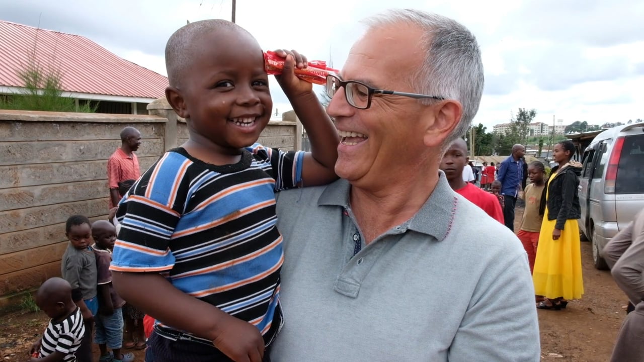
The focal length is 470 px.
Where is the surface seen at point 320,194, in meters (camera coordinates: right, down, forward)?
(-0.01, 0.05, 1.85)

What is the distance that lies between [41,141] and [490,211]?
506cm

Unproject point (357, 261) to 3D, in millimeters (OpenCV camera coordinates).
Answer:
(117, 261, 1538)

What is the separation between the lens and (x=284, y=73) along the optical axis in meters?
1.78

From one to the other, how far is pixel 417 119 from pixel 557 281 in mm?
5648

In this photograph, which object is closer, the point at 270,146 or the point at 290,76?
the point at 290,76

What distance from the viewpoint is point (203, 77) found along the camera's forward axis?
5.27 ft

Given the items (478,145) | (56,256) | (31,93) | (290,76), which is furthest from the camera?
(478,145)

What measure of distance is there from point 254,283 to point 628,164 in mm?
7028

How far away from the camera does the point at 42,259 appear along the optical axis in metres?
5.57

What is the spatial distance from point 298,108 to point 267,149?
0.20m

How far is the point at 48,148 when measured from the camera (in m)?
5.53

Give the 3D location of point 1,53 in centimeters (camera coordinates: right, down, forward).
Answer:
(-918, -367, 1354)

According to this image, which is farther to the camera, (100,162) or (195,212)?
(100,162)

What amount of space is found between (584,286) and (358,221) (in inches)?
288

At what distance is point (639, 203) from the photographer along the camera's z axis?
6.56m

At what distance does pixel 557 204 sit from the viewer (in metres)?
6.15

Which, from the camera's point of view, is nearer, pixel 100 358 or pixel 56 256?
pixel 100 358

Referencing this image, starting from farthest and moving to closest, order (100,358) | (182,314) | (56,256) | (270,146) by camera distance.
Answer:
(270,146), (56,256), (100,358), (182,314)

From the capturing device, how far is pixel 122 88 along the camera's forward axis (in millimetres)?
15328

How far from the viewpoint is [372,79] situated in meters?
1.62

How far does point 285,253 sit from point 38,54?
14.4 metres

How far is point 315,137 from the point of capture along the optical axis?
6.19ft
